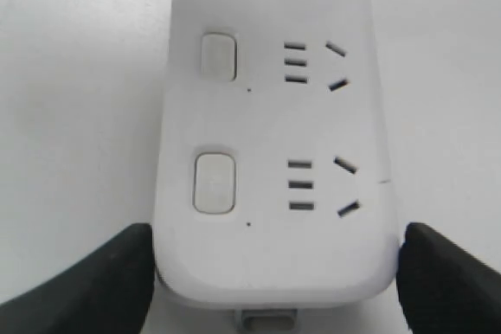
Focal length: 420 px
How far is the switch at pixel (x=214, y=182) from my fingertips? Measure in inches. Number only.
1.3

How far are the pincers' tips from the white power strip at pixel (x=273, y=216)? Measure in inches. Number only.
0.8

